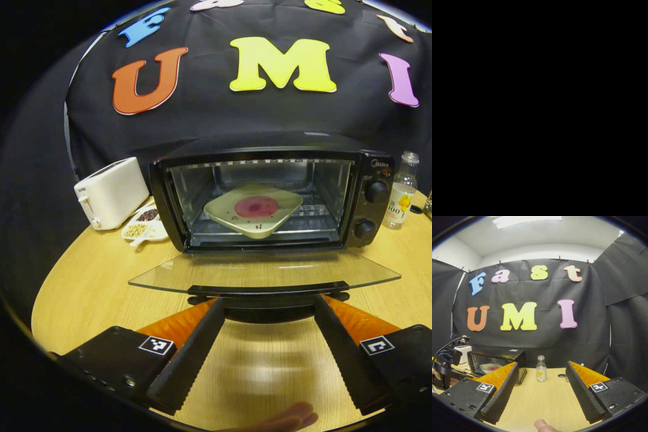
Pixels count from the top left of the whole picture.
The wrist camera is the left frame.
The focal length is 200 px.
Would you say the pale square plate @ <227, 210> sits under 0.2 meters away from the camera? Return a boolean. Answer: false
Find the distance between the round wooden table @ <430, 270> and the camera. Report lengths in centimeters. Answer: 15.5 centimeters
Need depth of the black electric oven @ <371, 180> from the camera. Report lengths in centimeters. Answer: 17.5 centimeters
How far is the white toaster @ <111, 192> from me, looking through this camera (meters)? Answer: 0.432 meters
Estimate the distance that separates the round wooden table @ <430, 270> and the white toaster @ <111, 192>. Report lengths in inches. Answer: 27.8 inches
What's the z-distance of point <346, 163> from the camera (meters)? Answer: 0.188 meters
